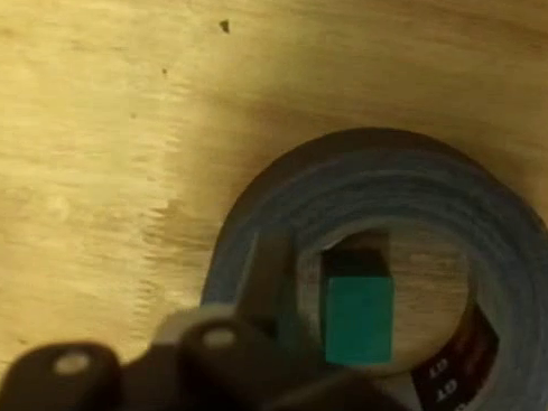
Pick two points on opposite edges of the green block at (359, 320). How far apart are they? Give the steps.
Real size: about 2.5 cm
Endpoints: (322, 320), (392, 320)
Size in the image = 392 - 322 = 70 px
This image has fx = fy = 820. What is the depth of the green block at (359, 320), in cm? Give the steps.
Distance from the camera = focal length * real size / size in the image = 820 * 2.5 / 70 = 29.3 cm
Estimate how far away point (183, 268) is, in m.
0.318
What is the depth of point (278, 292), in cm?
13.0
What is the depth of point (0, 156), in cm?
30.4
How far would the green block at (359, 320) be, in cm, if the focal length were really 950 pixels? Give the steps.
Distance from the camera = focal length * real size / size in the image = 950 * 2.5 / 70 = 33.9 cm
